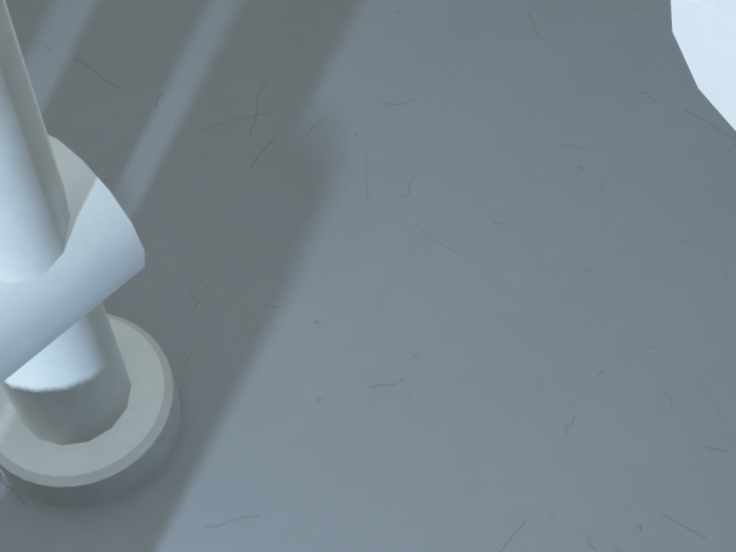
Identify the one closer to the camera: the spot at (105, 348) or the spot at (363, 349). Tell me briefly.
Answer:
That's the spot at (105, 348).
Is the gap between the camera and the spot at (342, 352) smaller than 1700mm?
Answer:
yep
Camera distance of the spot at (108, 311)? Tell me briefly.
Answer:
Somewhere near 806mm.
